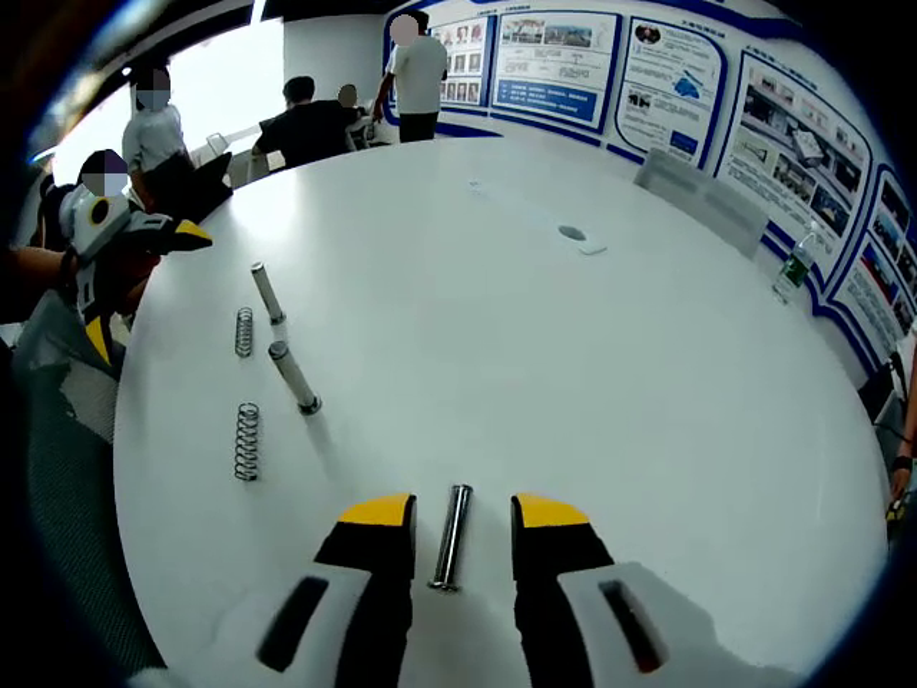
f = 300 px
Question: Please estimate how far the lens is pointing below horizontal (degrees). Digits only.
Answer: 48

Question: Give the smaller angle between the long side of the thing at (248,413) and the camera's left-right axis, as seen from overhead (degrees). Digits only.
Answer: 72

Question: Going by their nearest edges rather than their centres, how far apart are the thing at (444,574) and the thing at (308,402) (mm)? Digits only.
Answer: 99

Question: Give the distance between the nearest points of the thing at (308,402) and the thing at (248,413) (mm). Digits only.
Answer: 34

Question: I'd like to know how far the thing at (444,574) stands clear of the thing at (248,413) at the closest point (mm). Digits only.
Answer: 117

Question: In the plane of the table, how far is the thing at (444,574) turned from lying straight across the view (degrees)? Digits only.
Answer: 81

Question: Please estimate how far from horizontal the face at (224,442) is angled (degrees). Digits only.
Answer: 0

